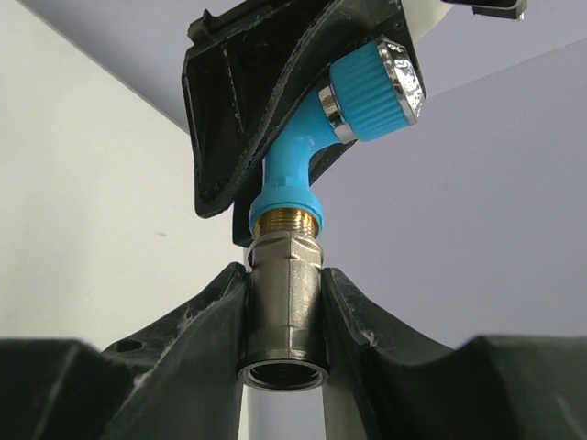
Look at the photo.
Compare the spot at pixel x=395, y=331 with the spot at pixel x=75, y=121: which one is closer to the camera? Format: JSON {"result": "spot at pixel x=395, y=331"}
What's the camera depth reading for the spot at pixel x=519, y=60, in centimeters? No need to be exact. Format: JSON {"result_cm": 81}
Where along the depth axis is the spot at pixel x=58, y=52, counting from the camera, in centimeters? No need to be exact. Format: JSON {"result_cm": 61}
